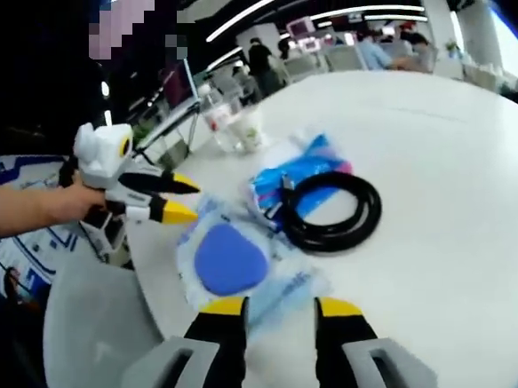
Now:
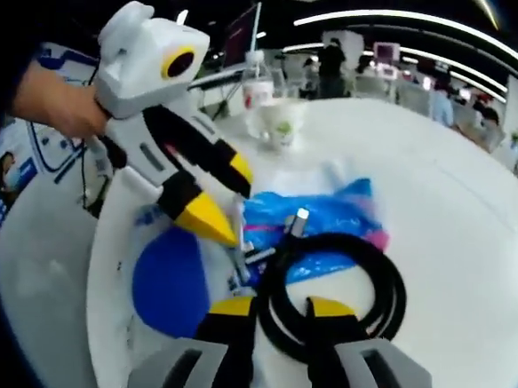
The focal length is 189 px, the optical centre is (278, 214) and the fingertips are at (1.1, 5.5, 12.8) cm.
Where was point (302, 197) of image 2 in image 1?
[285, 163]
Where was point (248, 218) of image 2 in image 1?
[259, 191]
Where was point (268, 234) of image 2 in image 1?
[277, 196]
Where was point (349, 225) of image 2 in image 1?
[322, 168]
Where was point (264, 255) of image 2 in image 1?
[276, 208]
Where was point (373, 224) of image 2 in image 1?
[337, 161]
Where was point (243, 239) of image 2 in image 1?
[258, 206]
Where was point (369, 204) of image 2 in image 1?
[329, 150]
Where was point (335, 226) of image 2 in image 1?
[314, 171]
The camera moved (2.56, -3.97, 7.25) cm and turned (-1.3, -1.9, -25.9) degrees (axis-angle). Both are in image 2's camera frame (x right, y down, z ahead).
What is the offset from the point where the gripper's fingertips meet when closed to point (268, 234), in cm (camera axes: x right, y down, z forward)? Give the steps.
In image 1: (277, 196)
Lens distortion: small
With the camera's turn undone = (277, 196) rotated by (1.3, 1.9, 25.9) degrees = (292, 195)
Disparity in y = 195 - 234 = -39 px
Pixels from centre = 195 - 214 = -19 px
Depth = (focal length * move down - pixels from centre * move ahead) / disparity = (189 * (-3.97) - (-19) * 7.25) / (-39) = (-750.33 - (-137.75)) / (-39) = -612.58 / (-39) = 15.7 cm
Right of the camera = (x - centre x) * depth / focal length = (268 - 278) * 15.7 / 189 = -0.8 cm
Down from the camera = (y - centre y) * depth / focal length = (234 - 214) * 15.7 / 189 = 1.7 cm
From the fingertips = (right, down, depth) - fingertips = (-0.8, 1.7, 15.7) - (1.1, 5.5, 12.8) = (-1.9, -3.8, 2.9) cm
Would closing now pinch that exact spot? no
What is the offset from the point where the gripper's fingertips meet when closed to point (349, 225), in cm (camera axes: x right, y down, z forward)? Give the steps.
In image 1: (322, 168)
Lens distortion: small
With the camera's turn undone = (322, 168) rotated by (1.3, 1.9, 25.9) degrees = (346, 189)
Disparity in y = 189 - 225 = -36 px
Pixels from centre = 189 - 214 = -25 px
Depth = (focal length * move down - pixels from centre * move ahead) / disparity = (189 * (-3.97) - (-25) * 7.25) / (-36) = (-750.33 - (-181.25)) / (-36) = -569.08 / (-36) = 15.8 cm
Right of the camera: about 6.3 cm
Down from the camera: about 0.9 cm
From the fingertips = (right, down, depth) - fingertips = (6.3, 0.9, 15.8) - (1.1, 5.5, 12.8) = (5.2, -4.6, 3.0) cm
Would closing now pinch that exact spot? no
